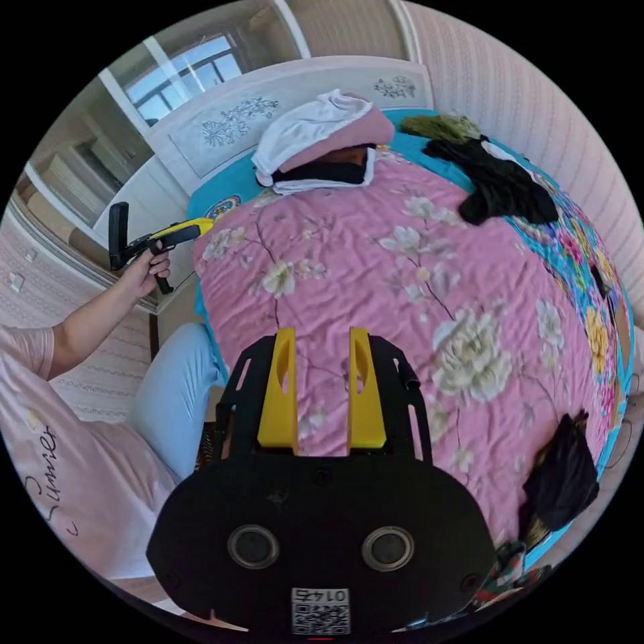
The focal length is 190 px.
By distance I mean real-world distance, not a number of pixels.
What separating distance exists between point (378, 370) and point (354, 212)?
39.1 cm

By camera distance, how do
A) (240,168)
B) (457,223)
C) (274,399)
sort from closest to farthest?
(274,399)
(457,223)
(240,168)

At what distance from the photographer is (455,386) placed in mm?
230

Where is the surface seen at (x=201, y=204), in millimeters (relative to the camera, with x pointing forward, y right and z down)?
(573, -477, -504)

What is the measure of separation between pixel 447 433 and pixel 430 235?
0.35 metres

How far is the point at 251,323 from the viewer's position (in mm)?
336

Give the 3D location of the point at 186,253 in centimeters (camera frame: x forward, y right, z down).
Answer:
(99.1, -87.3, -49.5)

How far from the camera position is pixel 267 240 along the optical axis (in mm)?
383

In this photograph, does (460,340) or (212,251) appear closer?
(460,340)

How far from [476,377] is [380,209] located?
0.37 metres

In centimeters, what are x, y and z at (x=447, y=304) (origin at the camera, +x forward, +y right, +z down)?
(27.0, 21.2, -4.0)

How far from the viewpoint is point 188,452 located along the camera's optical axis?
29.1cm

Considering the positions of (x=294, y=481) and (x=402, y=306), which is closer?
(x=294, y=481)

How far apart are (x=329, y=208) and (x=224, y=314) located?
0.33 m

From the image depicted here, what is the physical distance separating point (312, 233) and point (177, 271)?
1268 mm

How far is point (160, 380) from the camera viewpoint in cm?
31.3

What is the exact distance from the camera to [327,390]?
10.63 inches

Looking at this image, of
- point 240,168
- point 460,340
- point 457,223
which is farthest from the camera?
point 240,168

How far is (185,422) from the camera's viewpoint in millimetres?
307

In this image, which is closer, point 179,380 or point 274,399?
point 274,399

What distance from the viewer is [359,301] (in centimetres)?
30.3

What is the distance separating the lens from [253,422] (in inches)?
2.53

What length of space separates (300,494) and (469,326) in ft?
1.08
